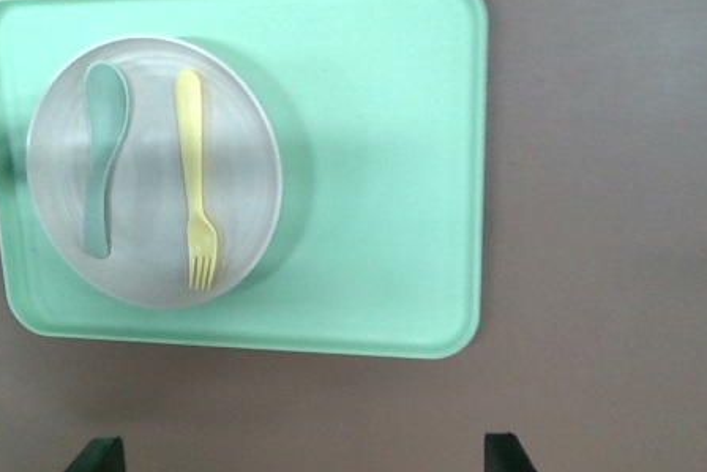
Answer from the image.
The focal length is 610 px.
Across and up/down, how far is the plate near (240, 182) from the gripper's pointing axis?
64 mm to the left; 56 mm up
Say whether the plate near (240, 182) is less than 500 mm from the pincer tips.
Yes
